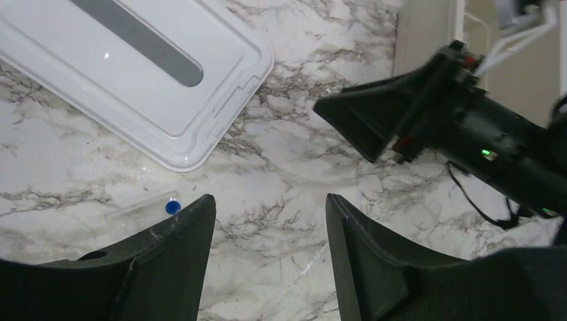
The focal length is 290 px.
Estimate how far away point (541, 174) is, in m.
0.201
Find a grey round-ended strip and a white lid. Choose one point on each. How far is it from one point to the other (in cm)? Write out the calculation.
Grey round-ended strip: pixel (170, 61), depth ~ 34.8 cm
White lid: pixel (166, 90), depth ~ 34.4 cm
Offset across the image ~ 3.6 cm
Depth offset = 34.8 - 34.4 = 0.4 cm
Straight-line distance = sqrt(offset across the image**2 + depth offset**2) = sqrt(3.6**2 + 0.4**2) = 3.6 cm
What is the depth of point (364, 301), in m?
0.082
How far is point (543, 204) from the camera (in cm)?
20.7
